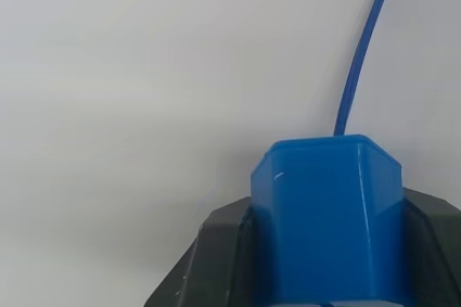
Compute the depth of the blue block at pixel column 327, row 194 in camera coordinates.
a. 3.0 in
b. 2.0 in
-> a
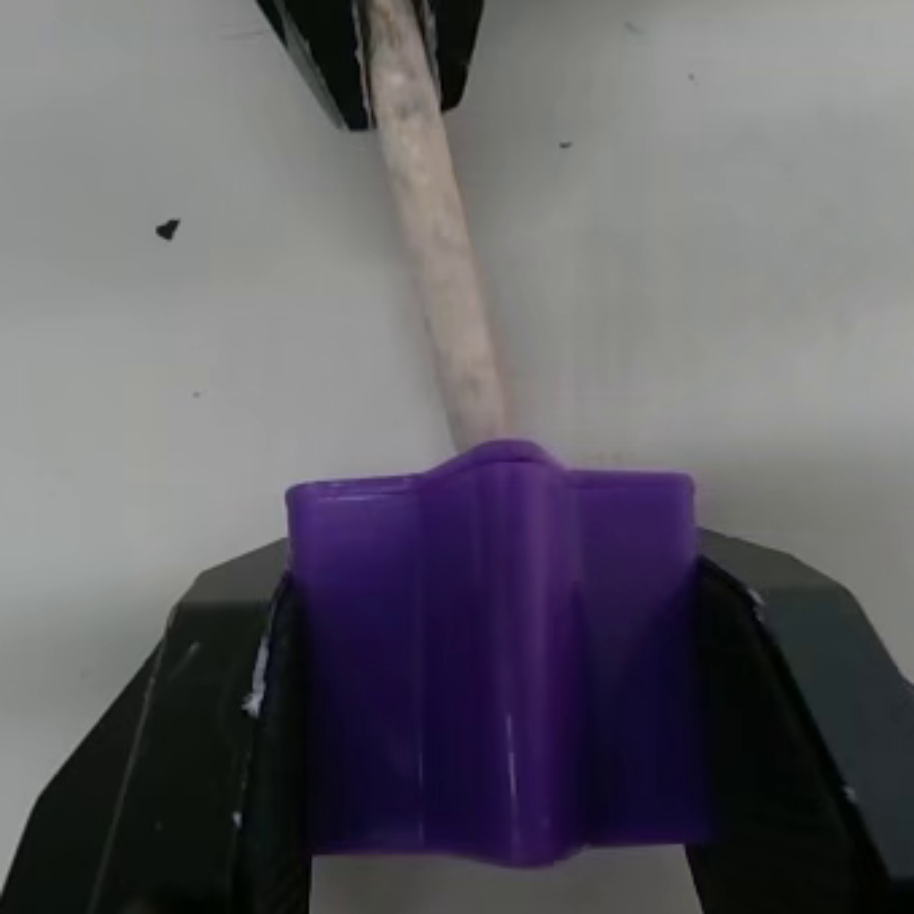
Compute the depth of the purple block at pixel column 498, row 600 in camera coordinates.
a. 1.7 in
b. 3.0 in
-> b
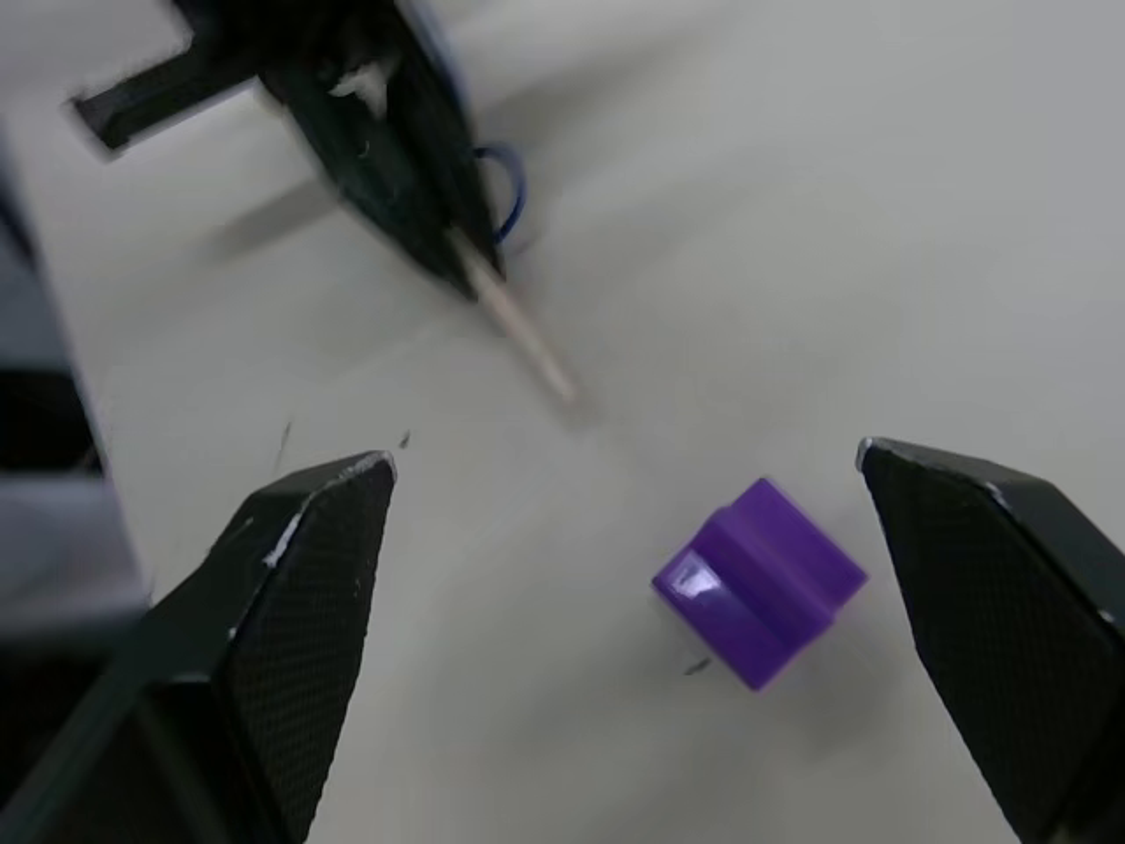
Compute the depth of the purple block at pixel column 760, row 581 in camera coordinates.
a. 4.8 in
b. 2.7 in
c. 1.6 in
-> a
